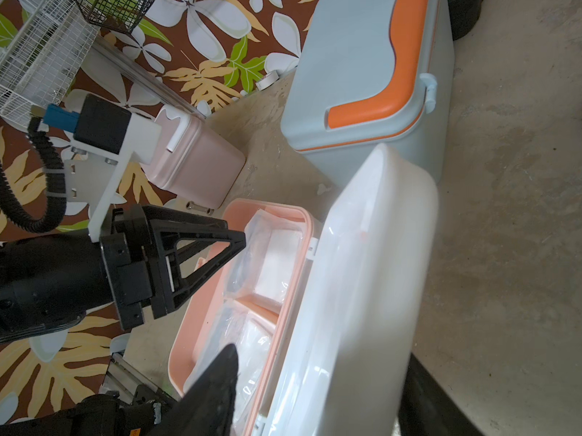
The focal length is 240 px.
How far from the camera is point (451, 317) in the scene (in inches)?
9.69

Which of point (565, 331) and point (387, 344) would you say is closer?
point (387, 344)

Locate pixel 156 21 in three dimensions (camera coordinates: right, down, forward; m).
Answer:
(-0.330, -0.454, 0.634)

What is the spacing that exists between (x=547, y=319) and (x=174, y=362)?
1.338ft

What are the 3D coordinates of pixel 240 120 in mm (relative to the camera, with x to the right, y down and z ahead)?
(-137, -257, 705)

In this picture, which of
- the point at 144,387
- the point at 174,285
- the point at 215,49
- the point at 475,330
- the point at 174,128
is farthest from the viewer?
the point at 215,49

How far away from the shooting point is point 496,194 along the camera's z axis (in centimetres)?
25.4

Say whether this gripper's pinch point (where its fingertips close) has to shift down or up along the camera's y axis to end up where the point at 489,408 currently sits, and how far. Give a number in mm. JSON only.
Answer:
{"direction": "down", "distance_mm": 111}

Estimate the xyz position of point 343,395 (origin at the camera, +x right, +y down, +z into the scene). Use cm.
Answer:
(1.5, 4.5, 6.6)

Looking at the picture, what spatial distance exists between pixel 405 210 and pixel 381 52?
206 mm

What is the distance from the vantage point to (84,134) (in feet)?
0.563

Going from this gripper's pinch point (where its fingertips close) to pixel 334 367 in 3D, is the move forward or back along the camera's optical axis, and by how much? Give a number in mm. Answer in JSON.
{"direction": "back", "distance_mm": 29}

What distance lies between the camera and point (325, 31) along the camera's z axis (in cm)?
28.9

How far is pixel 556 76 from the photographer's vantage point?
9.89 inches

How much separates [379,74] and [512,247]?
20.9cm

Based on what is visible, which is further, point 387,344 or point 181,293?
point 181,293

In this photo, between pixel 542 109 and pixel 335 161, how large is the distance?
0.236m

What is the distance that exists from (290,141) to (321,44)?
0.372 ft

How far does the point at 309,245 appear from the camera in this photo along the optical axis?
0.233m

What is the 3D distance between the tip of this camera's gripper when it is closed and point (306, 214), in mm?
162

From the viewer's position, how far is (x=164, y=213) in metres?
0.248

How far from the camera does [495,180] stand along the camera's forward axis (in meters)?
0.259

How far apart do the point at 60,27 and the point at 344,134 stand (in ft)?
2.264

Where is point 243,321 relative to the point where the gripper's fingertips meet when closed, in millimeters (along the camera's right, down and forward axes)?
(-60, 58, 186)

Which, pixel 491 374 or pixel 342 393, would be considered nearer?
pixel 342 393

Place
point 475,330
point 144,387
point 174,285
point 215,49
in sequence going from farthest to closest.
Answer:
point 215,49 > point 144,387 > point 475,330 > point 174,285

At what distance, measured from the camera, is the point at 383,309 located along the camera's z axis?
2.72 inches
